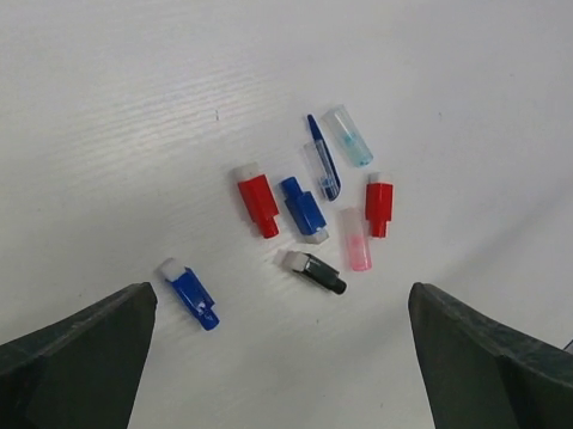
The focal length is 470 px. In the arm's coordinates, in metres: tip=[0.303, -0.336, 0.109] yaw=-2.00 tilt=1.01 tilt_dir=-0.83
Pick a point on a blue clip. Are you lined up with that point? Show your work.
Blue clip: at (181, 276)
Spot straight below the gripper: (192, 275)
Offset right in the image ≈ -0.005 m
Offset up in the image ≈ 0.000 m
Image right, in the arm's axes = (cos(yaw), sin(yaw)) = (cos(-2.00), sin(-2.00)) = (-0.416, -0.909)
Image up, in the arm's axes = (-sin(yaw), cos(yaw)) = (0.909, -0.416)
Move = offset right · image right + offset up · image up = -0.005 · (-0.416, -0.909) + 0.000 · (0.909, -0.416) = (0.002, 0.005) m
Target = tip + move = (0.303, -0.336) + (0.002, 0.005) = (0.305, -0.331) m
Distance to move = √(0.002² + 0.005²) = 0.005 m
Lined up (within 0.02 m)? 0.005 < 0.02, so yes
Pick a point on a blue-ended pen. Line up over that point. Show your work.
Blue-ended pen: at (329, 183)
Spot straight below the gripper: (192, 275)
Offset right in the image ≈ 0.083 m
Offset up in the image ≈ 0.049 m
Image right, in the arm's axes = (cos(yaw), sin(yaw)) = (cos(-2.00), sin(-2.00)) = (-0.416, -0.909)
Image up, in the arm's axes = (-sin(yaw), cos(yaw)) = (0.909, -0.416)
Move = offset right · image right + offset up · image up = 0.083 · (-0.416, -0.909) + 0.049 · (0.909, -0.416) = (0.010, -0.096) m
Target = tip + move = (0.303, -0.336) + (0.010, -0.096) = (0.313, -0.432) m
Distance to move = √(0.010² + (-0.096)²) = 0.097 m
Lined up before the move (within 0.02 m)? 0.097 ≥ 0.02, so no
